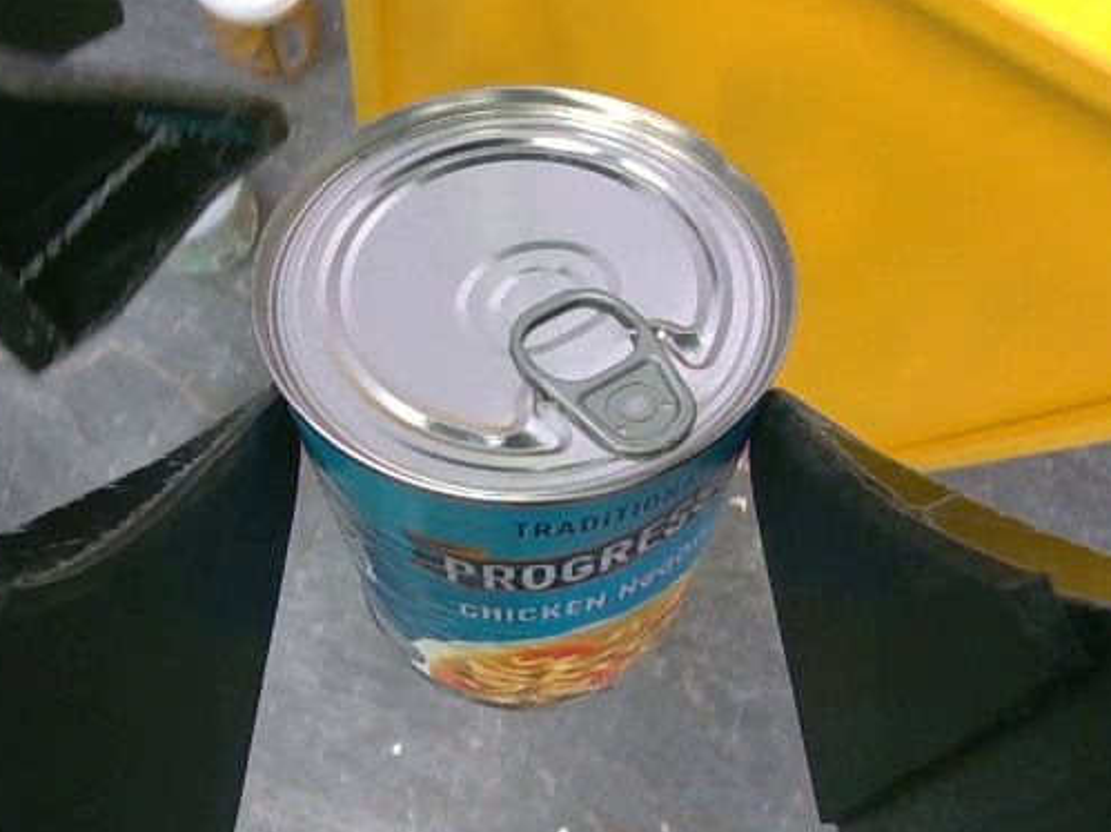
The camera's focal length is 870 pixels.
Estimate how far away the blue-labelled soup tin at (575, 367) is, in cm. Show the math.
Actual span ≈ 7.9 cm
Edges: (319, 476), (792, 276)
Span in the image = √((792 - 319)² + (476 - 276)²) = 514 px
Depth = focal length × actual span / span in the image = 870 × 7.9 / 514 = 13.4 cm
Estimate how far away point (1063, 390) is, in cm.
34.1
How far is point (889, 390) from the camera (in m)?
0.42
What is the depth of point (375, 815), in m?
0.44
